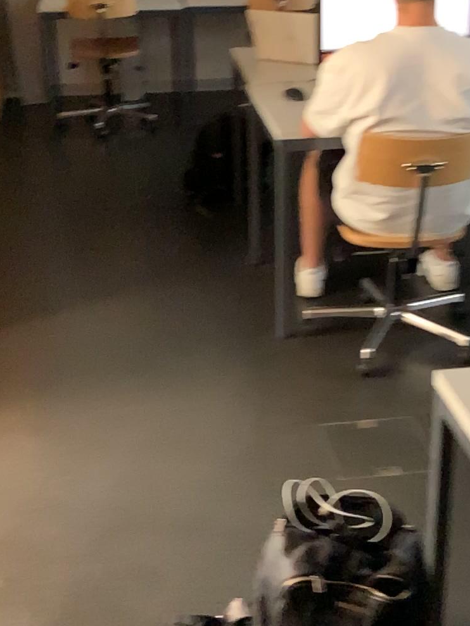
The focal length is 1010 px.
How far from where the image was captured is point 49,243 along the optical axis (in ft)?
13.8

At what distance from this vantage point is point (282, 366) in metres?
3.22

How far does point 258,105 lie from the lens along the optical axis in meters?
4.47

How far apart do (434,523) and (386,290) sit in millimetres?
1785

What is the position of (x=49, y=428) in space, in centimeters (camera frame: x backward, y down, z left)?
(-291, 32, 52)

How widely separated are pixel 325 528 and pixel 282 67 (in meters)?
3.08

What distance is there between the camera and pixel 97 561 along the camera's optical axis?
7.87ft

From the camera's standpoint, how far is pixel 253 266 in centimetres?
399

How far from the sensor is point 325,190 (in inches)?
141

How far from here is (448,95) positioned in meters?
2.74

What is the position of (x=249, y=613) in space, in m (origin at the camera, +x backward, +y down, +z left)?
(-2.15, 0.62, -0.03)

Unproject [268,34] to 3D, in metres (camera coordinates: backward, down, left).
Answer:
(-4.81, -1.35, -0.16)

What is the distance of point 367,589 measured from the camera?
182 cm

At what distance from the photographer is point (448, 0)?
2.98m

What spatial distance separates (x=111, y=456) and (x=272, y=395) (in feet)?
1.79
